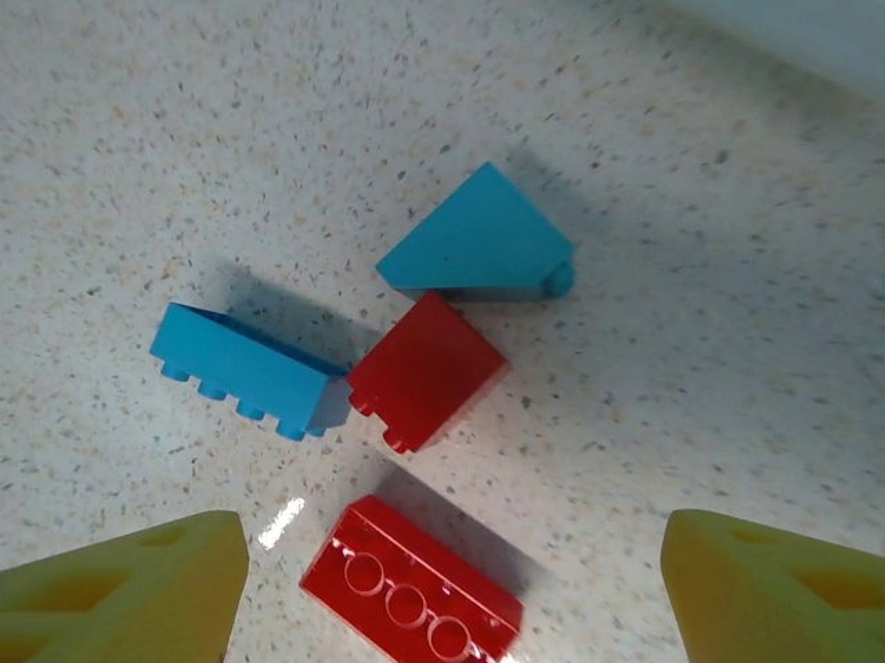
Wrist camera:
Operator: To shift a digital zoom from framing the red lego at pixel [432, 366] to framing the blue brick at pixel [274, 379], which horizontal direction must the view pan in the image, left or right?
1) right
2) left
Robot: 2)
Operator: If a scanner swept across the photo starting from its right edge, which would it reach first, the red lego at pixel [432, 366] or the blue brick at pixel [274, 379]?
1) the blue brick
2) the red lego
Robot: 2)
